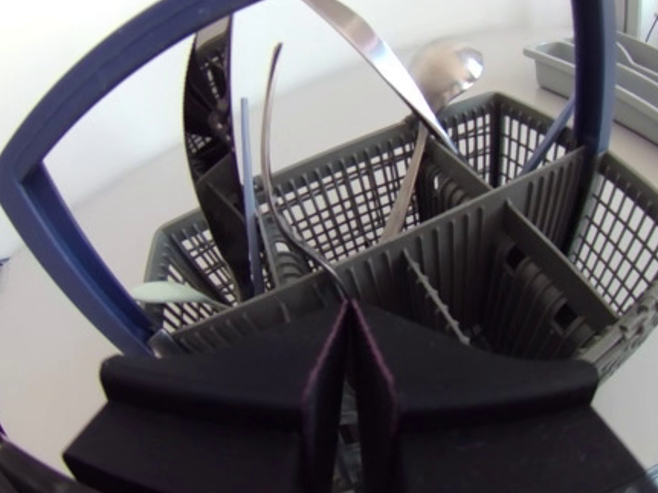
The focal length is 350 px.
- the spot at (577, 0) observed depth: 7.9 cm
- further back: the spot at (457, 46) or the spot at (132, 348): the spot at (457, 46)
- camera range to the spot at (238, 38): 49.0 cm
- the spot at (489, 49) z-depth: 51.7 cm
